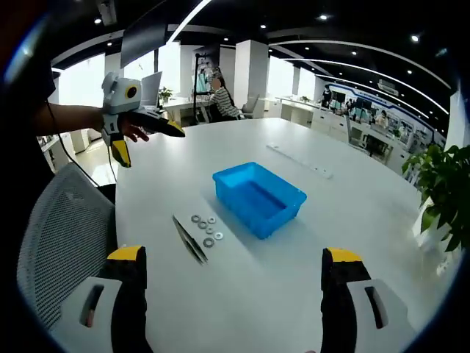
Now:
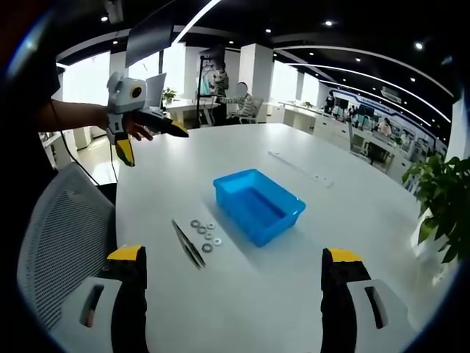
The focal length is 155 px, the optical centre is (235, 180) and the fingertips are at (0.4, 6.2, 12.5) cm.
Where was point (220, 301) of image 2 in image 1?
[223, 297]
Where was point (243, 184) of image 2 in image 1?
[243, 177]
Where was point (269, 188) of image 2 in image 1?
[269, 181]
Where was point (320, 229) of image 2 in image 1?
[321, 221]
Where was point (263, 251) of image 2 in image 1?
[265, 243]
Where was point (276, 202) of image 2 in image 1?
[277, 194]
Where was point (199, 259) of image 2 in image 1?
[201, 255]
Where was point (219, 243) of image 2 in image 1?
[221, 237]
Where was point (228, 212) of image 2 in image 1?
[228, 205]
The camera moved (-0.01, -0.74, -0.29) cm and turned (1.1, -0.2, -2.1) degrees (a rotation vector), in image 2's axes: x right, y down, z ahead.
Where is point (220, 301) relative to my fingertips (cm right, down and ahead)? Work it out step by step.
In image 1: (223, 297)
Lens distortion: too large to triangulate
Depth ~ 16.8 cm
Right of the camera ~ -2.1 cm
Down from the camera ~ 17.1 cm
Offset = (right, down, depth) - fingertips = (-2.1, 17.1, 16.8) - (0.4, 6.2, 12.5) = (-2.5, 10.9, 4.3) cm
Between the fingers? no
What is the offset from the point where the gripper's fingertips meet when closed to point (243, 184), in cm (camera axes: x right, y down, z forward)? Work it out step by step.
In image 1: (243, 177)
Lens distortion: small
Corrected for the turn = (243, 177) rotated by (-1.1, 0.2, 2.1) degrees = (244, 180)
Disparity in y = 180 - 184 = -4 px, too small to triangulate
Depth ~ 38.6 cm
Right of the camera = (x - centre x) * depth / focal length = (243 - 235) * 38.6 / 155 = 2.0 cm
Down from the camera = (y - centre y) * depth / focal length = (184 - 180) * 38.6 / 155 = 1.0 cm
Offset = (right, down, depth) - fingertips = (2.0, 1.0, 38.6) - (0.4, 6.2, 12.5) = (1.6, -5.2, 26.1) cm
Between the fingers? no
